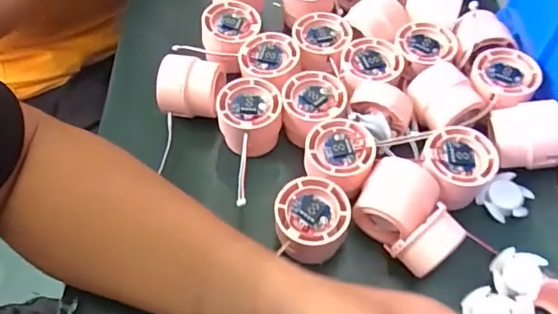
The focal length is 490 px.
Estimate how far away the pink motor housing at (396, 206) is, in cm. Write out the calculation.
Endpoints: (420, 165), (372, 238)
True span ≈ 6.6 cm
Apparent span = sqrt((420 - 372)^2 + (238 - 165)^2) = 87 px
Depth = focal length * true span / apparent span = 490 * 6.6 / 87 = 37.2 cm
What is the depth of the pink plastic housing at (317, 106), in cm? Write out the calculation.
Endpoints: (303, 71), (303, 147)
True span ≈ 6.6 cm
Apparent span = 147 - 71 = 76 px
Depth = focal length * true span / apparent span = 490 * 6.6 / 76 = 42.6 cm
